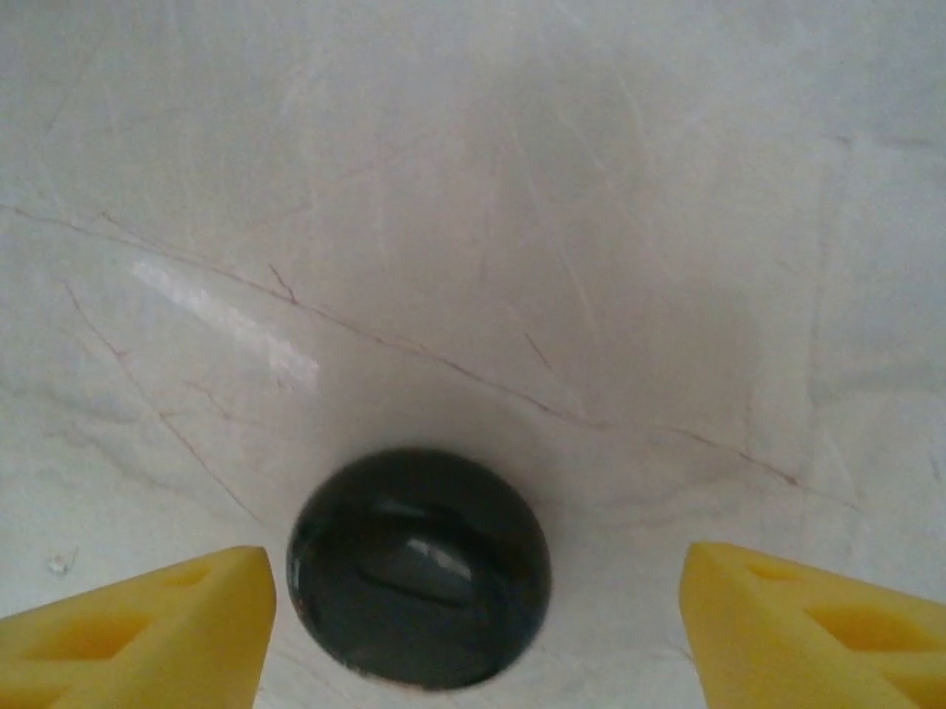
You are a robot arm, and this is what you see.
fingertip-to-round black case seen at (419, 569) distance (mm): 13
